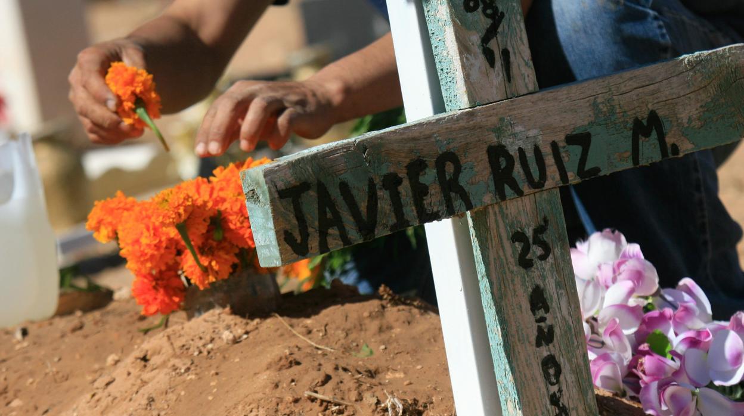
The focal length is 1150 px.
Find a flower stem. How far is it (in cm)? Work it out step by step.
Position in the image: (149, 120)
Edges: (135, 101), (169, 151)
Span in pixels = √((169 - 135)² + (151 - 101)²) = 60 px
Actual span ≈ 7.4 cm
Depth = focal length · actual span / span in pixels = 1150 · 7.4 / 60 = 141.8 cm
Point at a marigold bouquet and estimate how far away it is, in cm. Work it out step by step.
Position in the image: (182, 236)
Edges: (99, 240), (307, 260)
Span in pixels = √((307 - 99)² + (260 - 240)²) = 209 px
Actual span ≈ 24.5 cm
Depth = focal length · actual span / span in pixels = 1150 · 24.5 / 209 = 134.8 cm
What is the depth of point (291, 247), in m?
1.007
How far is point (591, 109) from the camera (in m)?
1.091
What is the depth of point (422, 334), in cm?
134.5
